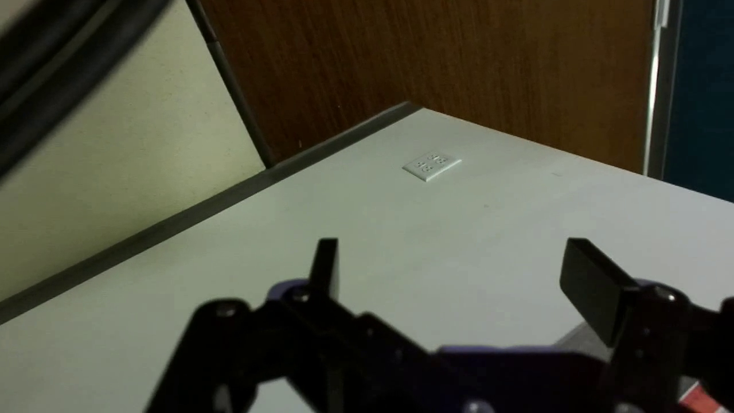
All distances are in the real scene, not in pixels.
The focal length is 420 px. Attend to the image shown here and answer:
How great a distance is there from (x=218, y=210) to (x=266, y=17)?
604mm

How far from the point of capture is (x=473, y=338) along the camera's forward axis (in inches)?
25.88

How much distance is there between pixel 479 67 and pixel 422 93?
280 mm

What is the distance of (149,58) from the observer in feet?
3.768

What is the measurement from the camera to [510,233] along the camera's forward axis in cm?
83.5

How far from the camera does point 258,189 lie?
1290mm

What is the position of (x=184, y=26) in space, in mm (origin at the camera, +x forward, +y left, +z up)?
(1163, 512, 500)

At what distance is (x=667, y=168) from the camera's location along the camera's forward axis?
2262 millimetres

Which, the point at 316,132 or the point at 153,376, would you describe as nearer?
the point at 153,376

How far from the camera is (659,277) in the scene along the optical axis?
0.659 meters

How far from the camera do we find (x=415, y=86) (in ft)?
5.278

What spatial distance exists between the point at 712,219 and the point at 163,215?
135.7cm

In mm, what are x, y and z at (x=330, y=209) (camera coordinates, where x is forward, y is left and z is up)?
(1092, 103, -3)

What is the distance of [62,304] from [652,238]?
131.3cm

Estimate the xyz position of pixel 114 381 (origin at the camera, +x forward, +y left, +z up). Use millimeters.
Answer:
(797, 483, -328)

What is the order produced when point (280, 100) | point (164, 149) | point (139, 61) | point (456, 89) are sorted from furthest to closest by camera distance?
point (456, 89)
point (280, 100)
point (164, 149)
point (139, 61)

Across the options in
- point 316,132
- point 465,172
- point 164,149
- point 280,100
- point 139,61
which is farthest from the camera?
point 316,132

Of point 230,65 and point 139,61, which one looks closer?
point 139,61

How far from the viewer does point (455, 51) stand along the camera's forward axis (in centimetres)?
163.1

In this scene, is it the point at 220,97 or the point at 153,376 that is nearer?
the point at 153,376

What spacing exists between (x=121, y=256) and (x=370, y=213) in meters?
0.719

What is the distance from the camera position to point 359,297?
799 millimetres

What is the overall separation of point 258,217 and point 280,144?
1.244 feet
